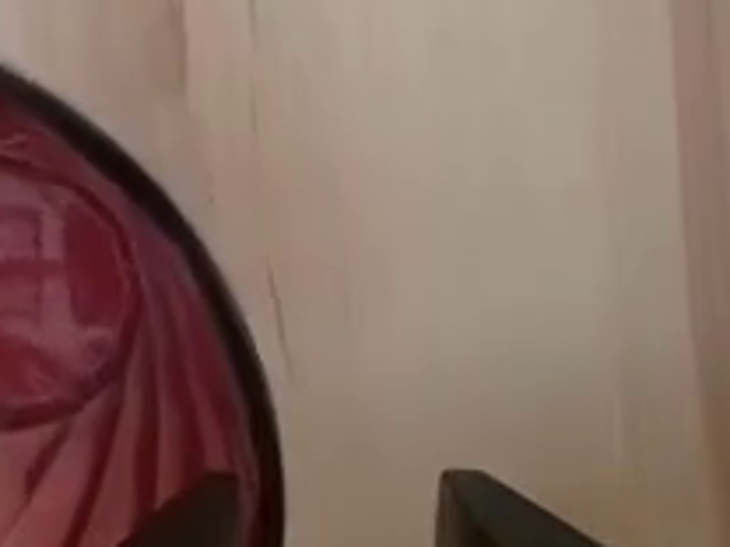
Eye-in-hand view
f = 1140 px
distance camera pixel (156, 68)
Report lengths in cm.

~25.0 cm

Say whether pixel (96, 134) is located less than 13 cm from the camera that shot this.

no

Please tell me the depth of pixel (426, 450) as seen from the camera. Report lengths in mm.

~269 mm

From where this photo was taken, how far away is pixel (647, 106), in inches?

~10.7 in

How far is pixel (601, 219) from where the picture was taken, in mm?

~272 mm

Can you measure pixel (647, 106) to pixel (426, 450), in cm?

~9.4 cm

